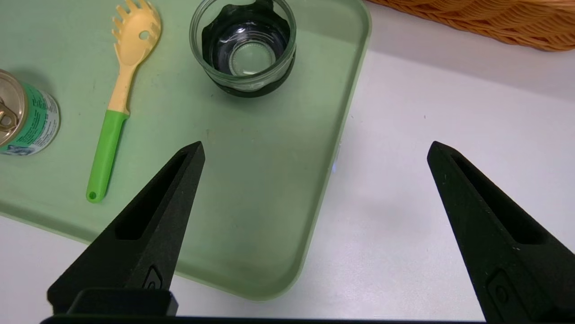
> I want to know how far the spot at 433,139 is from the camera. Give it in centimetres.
~24.6 cm
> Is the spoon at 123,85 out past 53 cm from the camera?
no
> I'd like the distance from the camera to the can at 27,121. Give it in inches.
~8.7 in
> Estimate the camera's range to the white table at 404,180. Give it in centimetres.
~24.2 cm
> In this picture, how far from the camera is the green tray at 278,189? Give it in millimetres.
~241 mm
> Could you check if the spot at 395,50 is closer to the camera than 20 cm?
no
